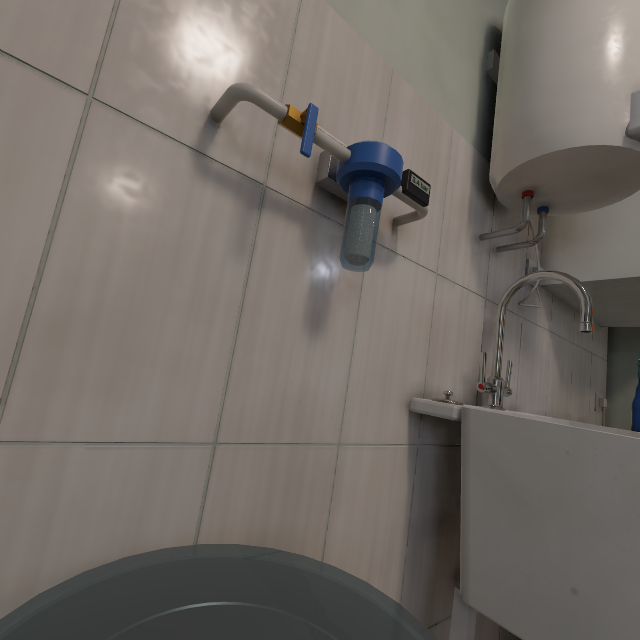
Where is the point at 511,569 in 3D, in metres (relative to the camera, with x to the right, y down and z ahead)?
(0.313, 0.407, 0.581)

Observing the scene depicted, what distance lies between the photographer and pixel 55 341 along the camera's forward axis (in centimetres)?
40.2

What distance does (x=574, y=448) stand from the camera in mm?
541

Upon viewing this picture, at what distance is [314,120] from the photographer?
0.48m

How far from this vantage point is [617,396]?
168.3 centimetres

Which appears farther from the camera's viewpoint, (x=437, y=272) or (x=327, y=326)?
(x=437, y=272)

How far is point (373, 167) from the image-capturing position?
0.55 meters

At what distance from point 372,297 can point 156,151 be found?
447mm

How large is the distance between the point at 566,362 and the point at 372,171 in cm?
128.7

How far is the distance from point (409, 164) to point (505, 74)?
426 mm

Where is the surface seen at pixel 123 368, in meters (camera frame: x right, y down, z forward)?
(-0.245, 0.060, 0.444)

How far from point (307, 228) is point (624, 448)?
1.890 ft

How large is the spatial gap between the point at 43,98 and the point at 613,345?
87.70 inches

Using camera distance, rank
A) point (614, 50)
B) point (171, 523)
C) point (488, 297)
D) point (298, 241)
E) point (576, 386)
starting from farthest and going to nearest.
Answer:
point (576, 386), point (488, 297), point (614, 50), point (298, 241), point (171, 523)

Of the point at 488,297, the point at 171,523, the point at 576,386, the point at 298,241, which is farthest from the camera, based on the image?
the point at 576,386

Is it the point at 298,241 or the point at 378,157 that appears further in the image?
the point at 298,241

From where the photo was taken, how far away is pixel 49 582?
394 mm

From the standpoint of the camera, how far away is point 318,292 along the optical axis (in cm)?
63.8

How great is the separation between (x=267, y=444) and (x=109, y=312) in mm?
302

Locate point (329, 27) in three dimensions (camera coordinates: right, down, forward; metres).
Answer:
(0.018, -0.549, 0.668)

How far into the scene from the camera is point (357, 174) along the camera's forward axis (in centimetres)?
57.0

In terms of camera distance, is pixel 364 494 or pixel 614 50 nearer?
pixel 364 494

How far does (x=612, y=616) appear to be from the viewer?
479mm
